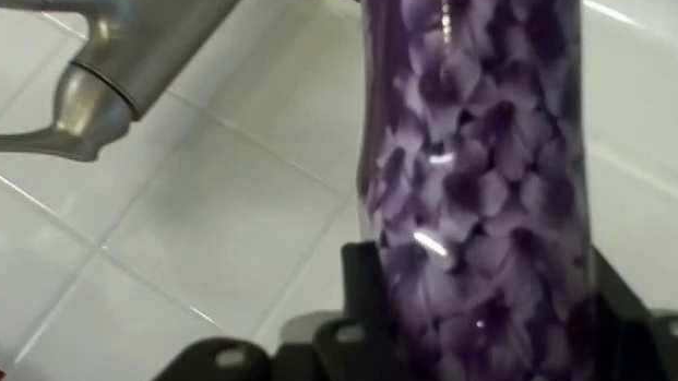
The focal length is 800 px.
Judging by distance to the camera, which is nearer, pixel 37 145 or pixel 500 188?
pixel 500 188

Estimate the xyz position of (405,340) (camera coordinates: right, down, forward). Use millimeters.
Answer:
(11, 26, 138)

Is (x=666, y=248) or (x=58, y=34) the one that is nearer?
(x=666, y=248)

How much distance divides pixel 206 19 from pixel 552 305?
0.373 metres

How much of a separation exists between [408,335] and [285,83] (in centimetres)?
40.1

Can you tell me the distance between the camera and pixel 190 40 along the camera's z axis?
462 mm

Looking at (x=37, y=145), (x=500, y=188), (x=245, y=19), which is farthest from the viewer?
(x=245, y=19)

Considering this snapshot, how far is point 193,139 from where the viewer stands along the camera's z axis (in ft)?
1.672

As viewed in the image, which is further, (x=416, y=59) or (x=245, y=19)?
(x=245, y=19)

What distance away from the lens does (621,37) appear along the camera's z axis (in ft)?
1.357

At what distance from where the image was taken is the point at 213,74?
52.6cm

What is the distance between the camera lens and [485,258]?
134 millimetres

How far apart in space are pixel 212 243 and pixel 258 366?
37.4 cm

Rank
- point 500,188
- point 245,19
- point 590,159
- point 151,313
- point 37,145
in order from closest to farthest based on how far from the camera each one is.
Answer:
point 500,188
point 37,145
point 151,313
point 590,159
point 245,19

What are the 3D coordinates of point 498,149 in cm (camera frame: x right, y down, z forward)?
(2.7, -0.7, 13.4)

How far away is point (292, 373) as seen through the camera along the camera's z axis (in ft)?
0.405

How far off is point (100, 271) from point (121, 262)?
1.3 centimetres

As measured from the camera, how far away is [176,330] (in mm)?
466

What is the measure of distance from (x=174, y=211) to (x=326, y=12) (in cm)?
17.0

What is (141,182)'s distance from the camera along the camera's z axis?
49.9 cm

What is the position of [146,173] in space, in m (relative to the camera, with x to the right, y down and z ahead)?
(-0.121, -0.011, 0.501)

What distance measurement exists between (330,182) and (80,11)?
0.579ft

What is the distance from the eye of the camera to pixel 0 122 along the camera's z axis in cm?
51.8
